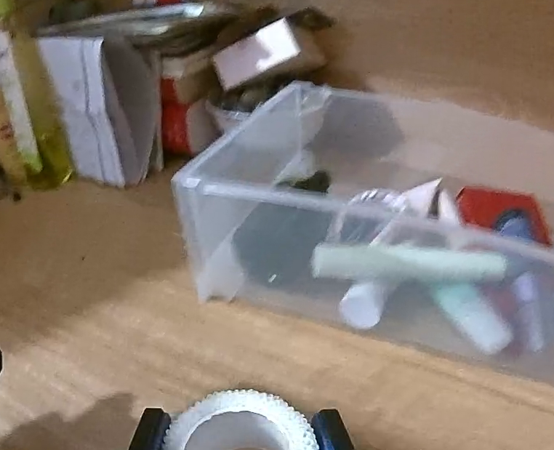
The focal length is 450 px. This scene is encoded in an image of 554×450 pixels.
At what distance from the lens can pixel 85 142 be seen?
365 mm

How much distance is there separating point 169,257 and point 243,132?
0.307 feet

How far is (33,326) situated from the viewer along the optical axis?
0.233 m

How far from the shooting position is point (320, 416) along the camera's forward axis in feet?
0.344

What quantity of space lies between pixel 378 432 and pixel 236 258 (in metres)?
0.108

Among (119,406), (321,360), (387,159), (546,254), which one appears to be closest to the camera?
(546,254)

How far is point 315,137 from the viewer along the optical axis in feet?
1.116

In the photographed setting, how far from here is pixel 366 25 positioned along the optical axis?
1.212 ft

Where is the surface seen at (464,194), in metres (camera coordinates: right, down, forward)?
(0.125, -0.024, 0.283)

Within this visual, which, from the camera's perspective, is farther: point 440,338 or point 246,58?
point 246,58

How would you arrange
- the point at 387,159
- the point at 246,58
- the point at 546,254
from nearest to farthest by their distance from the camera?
the point at 546,254 < the point at 387,159 < the point at 246,58

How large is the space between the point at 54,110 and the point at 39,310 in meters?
0.204

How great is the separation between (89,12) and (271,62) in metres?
0.258

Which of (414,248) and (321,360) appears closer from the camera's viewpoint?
(414,248)

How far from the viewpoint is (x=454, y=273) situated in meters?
0.178

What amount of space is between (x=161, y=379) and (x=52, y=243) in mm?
167

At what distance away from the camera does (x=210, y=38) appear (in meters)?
0.357

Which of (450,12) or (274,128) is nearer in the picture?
(274,128)

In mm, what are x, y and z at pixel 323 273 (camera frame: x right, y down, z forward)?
(22, 22, 208)

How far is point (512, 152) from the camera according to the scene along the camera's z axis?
0.924 ft

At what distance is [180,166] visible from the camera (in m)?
0.395

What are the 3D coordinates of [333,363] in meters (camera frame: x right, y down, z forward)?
(0.028, 0.065, 0.207)

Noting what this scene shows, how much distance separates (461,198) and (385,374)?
145 millimetres
